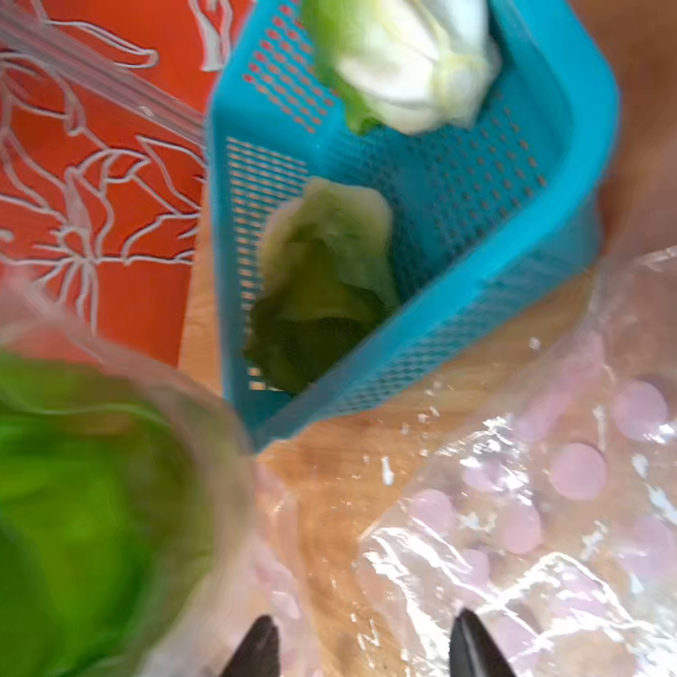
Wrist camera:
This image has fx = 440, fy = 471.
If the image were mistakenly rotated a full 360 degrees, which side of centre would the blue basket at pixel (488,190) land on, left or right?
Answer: Right.
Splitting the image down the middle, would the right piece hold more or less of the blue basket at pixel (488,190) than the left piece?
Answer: More.
